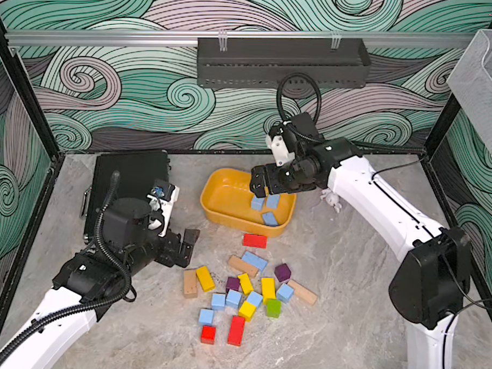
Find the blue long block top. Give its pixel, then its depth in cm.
(254, 260), 98.0 cm
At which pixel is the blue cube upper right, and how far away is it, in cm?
(285, 292), 90.8 cm
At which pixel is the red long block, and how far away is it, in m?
(235, 330), 0.876 m
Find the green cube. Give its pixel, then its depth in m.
(273, 308), 0.911 m
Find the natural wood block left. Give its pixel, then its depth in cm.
(191, 279), 93.4 cm
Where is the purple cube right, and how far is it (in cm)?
(282, 272), 94.8 cm
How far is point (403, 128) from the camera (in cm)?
122.2
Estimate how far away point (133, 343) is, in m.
0.861
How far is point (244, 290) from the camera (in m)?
0.930
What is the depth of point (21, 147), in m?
1.094
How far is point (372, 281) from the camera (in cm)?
96.0
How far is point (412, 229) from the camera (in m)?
0.540
